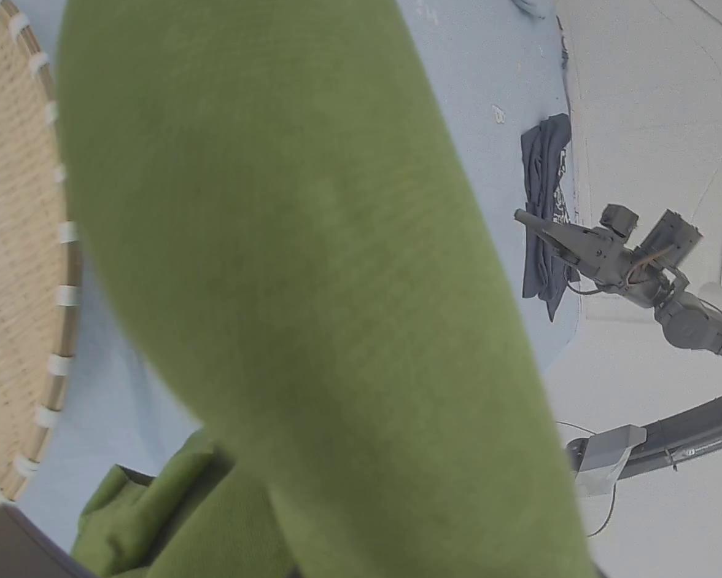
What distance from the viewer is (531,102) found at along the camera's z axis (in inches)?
22.87

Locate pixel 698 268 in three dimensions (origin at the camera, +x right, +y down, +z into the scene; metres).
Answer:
(0.938, -0.031, 0.575)

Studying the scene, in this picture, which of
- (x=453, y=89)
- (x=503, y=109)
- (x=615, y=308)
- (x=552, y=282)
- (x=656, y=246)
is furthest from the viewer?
(x=615, y=308)

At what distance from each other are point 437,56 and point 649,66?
2.777 feet

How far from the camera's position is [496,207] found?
19.34 inches

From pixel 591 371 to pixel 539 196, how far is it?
0.68 metres

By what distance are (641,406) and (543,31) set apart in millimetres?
1229

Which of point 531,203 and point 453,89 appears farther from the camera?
point 531,203

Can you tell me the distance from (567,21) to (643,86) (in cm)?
38.5

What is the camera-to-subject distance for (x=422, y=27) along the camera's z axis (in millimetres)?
344

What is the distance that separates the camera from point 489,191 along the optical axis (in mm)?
475

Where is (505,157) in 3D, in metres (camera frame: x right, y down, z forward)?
(0.258, -0.241, 0.508)

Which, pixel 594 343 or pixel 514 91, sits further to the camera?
pixel 594 343

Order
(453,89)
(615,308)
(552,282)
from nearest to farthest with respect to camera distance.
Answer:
1. (453,89)
2. (552,282)
3. (615,308)

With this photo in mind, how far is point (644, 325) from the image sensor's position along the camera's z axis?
0.72 metres

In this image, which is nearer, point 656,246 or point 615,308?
point 656,246

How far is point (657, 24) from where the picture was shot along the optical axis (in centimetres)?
48.7

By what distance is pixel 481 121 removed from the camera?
1.474 feet

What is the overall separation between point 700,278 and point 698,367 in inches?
10.62

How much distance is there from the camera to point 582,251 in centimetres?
27.4

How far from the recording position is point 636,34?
549 millimetres

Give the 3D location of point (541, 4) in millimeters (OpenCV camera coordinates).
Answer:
(416, -722, 520)

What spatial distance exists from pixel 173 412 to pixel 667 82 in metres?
1.27
